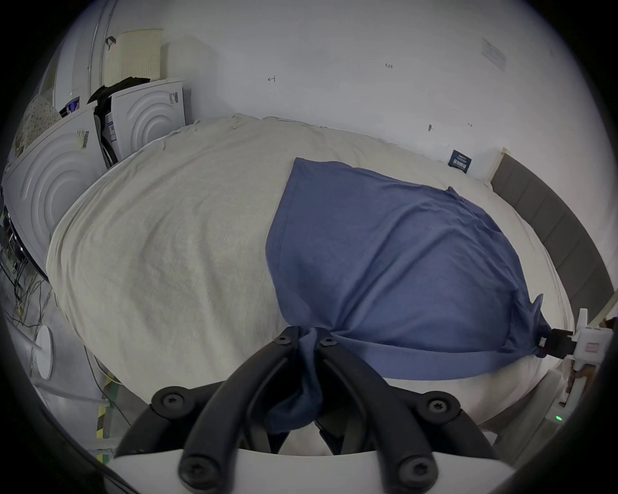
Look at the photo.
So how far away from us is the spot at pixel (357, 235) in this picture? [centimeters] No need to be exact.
25 cm
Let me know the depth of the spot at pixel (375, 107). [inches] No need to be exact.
31 in
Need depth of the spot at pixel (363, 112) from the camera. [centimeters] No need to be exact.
84 cm
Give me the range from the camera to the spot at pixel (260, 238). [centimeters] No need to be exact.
24 cm
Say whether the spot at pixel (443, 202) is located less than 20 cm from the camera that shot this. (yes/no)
no
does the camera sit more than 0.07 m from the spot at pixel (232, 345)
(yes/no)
yes
